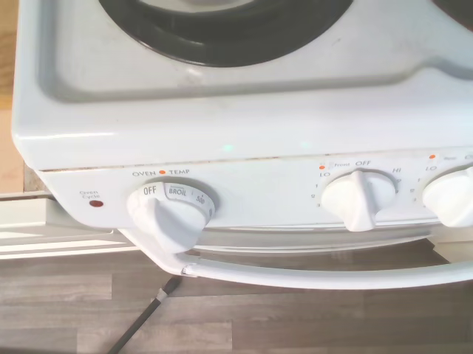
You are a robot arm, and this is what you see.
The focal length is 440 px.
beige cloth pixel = not in this picture
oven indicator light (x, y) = [97, 202]
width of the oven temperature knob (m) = 0.05
